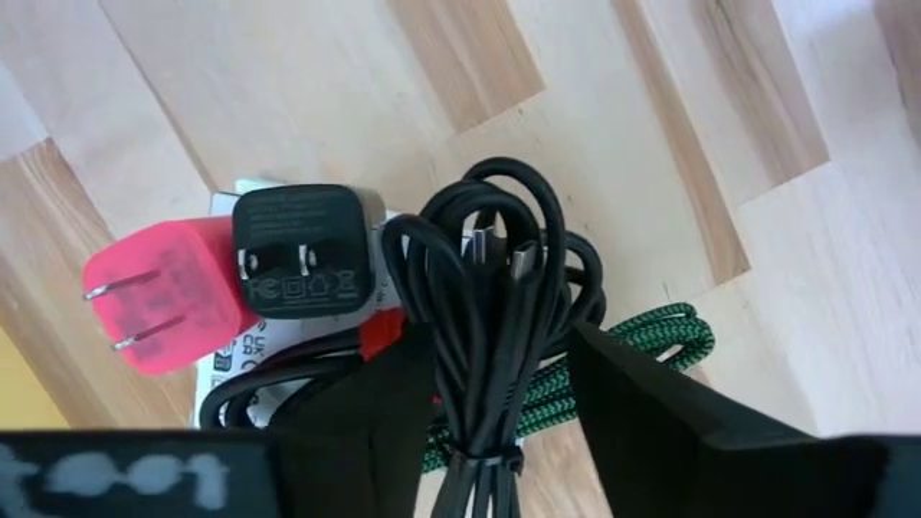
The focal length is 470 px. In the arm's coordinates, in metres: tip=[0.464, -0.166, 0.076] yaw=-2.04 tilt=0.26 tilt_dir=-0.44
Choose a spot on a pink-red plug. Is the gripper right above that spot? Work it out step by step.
Pink-red plug: pixel (161, 282)
Where the gripper would land: (506, 344)
Offset right in the picture ≈ -0.082 m
Offset up in the picture ≈ 0.014 m
Picture right, in the arm's axes = (cos(yaw), sin(yaw)) = (cos(-2.04), sin(-2.04)) = (-0.452, -0.892)
Picture up, in the arm's axes = (-sin(yaw), cos(yaw)) = (0.892, -0.452)
Move = offset right * picture right + offset up * picture up = -0.082 * (-0.452, -0.892) + 0.014 * (0.892, -0.452) = (0.050, 0.067) m
Target = tip + move = (0.464, -0.166) + (0.050, 0.067) = (0.514, -0.099) m
Length of the move = sqrt(0.050^2 + 0.067^2) = 0.084 m
Lined up (within 0.02 m)? 0.084 >= 0.02, so no
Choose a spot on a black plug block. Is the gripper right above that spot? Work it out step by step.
Black plug block: pixel (302, 223)
Where the gripper would land: (506, 344)
Offset right in the picture ≈ -0.048 m
Offset up in the picture ≈ 0.028 m
Picture right, in the arm's axes = (cos(yaw), sin(yaw)) = (cos(-2.04), sin(-2.04)) = (-0.452, -0.892)
Picture up, in the arm's axes = (-sin(yaw), cos(yaw)) = (0.892, -0.452)
Move = offset right * picture right + offset up * picture up = -0.048 * (-0.452, -0.892) + 0.028 * (0.892, -0.452) = (0.047, 0.030) m
Target = tip + move = (0.464, -0.166) + (0.047, 0.030) = (0.511, -0.136) m
Length of the move = sqrt(0.047^2 + 0.030^2) = 0.056 m
Lined up (within 0.02 m)? 0.056 >= 0.02, so no
